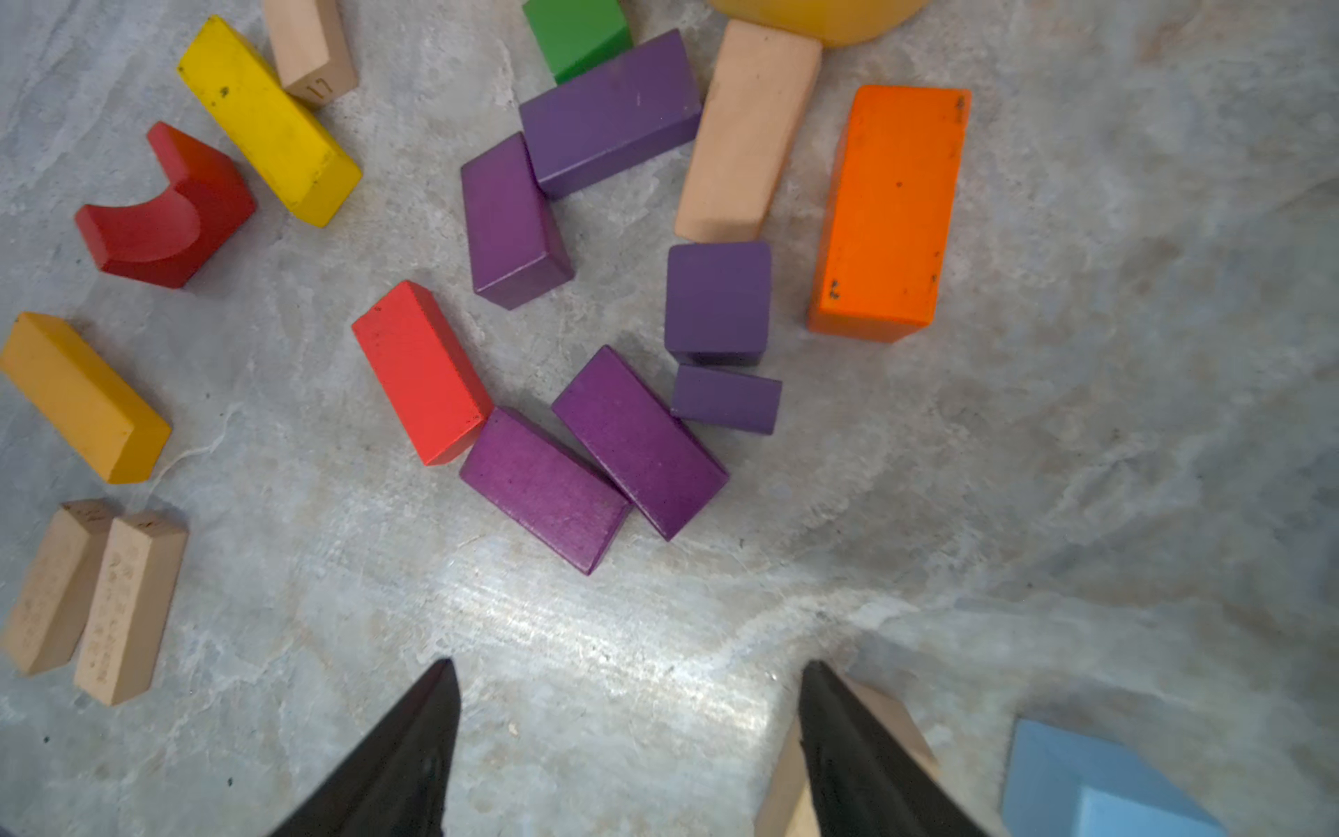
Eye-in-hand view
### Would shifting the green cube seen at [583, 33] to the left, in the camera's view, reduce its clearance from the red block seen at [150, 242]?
yes

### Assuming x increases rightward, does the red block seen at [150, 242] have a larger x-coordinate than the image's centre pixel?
no

